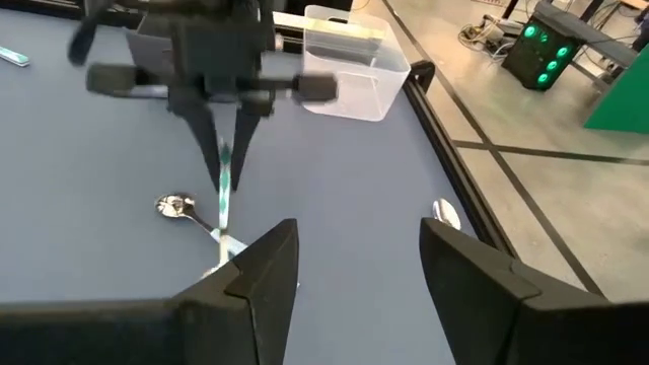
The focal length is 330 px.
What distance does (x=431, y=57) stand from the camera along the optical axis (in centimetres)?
300.6

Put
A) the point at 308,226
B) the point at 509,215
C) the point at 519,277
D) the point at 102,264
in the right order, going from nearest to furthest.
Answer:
the point at 519,277
the point at 102,264
the point at 308,226
the point at 509,215

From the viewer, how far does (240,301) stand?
0.190ft

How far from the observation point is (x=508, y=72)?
10.312ft

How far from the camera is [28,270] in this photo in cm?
24.5

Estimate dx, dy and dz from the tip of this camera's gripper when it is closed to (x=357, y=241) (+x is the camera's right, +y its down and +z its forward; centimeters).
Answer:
(2.3, 3.8, 21.5)

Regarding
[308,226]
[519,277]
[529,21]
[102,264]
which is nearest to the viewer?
[519,277]

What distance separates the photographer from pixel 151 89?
9.76 inches

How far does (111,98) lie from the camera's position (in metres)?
0.401

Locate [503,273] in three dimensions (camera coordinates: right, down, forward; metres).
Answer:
(0.038, 0.019, 0.068)

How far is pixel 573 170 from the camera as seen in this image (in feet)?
6.978

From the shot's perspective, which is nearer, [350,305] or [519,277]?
[519,277]

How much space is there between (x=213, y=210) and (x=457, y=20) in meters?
4.484

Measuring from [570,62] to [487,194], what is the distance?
1999mm

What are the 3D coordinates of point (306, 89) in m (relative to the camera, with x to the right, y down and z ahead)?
(-0.013, -0.074, 0.259)

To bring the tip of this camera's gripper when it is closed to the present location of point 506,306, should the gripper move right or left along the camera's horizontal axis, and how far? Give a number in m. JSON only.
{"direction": "right", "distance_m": 0.025}

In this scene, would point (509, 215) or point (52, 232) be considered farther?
point (509, 215)

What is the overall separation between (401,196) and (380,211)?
40 mm

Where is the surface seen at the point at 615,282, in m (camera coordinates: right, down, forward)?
(1.346, 0.455, 1.510)

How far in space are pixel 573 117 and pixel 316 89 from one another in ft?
10.712

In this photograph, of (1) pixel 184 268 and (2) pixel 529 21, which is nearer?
(1) pixel 184 268

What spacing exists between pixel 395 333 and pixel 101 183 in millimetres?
299

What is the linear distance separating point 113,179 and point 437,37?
3764 millimetres

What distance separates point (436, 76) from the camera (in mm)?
2727

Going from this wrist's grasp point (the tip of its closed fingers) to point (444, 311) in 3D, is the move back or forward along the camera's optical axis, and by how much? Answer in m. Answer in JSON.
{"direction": "back", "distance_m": 0.021}

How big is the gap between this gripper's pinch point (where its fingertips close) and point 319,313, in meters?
0.181

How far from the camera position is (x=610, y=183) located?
6.948 ft
